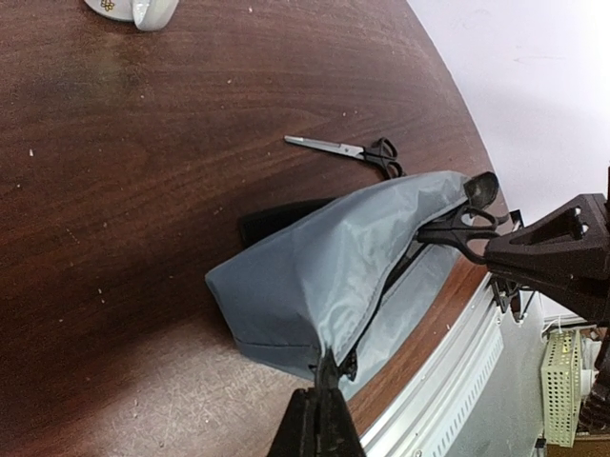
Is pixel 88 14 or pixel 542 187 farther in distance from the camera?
pixel 542 187

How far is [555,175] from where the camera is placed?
57.0cm

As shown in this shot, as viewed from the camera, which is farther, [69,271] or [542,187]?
[542,187]

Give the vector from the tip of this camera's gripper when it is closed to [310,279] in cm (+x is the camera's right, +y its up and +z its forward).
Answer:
(-0.2, 3.7, 2.9)

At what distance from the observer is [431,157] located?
42.2 centimetres

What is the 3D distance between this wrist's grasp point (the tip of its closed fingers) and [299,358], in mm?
36

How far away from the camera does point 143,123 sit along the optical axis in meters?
0.184

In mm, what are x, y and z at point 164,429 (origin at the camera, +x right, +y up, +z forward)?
(-87, -112, 151)

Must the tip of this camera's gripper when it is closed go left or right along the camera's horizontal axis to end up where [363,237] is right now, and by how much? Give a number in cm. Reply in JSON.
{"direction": "right", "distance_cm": 2.2}

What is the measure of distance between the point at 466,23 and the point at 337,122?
0.563 meters

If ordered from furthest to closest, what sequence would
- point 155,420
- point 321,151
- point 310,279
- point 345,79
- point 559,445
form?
point 559,445 → point 345,79 → point 321,151 → point 155,420 → point 310,279

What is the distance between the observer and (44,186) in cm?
13.7

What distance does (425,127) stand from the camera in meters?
0.437

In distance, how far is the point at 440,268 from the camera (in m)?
0.189

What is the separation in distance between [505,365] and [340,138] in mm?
458

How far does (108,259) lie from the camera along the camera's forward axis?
0.156m

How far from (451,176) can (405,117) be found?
225 mm

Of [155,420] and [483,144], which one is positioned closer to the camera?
[155,420]

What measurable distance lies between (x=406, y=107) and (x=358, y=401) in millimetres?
375

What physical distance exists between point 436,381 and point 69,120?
408 mm

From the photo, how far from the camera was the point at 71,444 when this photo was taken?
11.5 centimetres

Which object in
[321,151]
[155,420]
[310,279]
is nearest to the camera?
[310,279]

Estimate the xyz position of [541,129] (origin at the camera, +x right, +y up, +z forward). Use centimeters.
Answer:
(50.2, 23.8, 55.7)

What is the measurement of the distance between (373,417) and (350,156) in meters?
0.245

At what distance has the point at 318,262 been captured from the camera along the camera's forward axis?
128 millimetres

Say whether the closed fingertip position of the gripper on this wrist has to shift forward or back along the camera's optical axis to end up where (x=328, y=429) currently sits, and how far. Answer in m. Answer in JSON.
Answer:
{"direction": "back", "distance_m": 0.024}

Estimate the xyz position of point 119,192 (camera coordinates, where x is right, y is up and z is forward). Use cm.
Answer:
(-11.6, 2.7, 16.7)
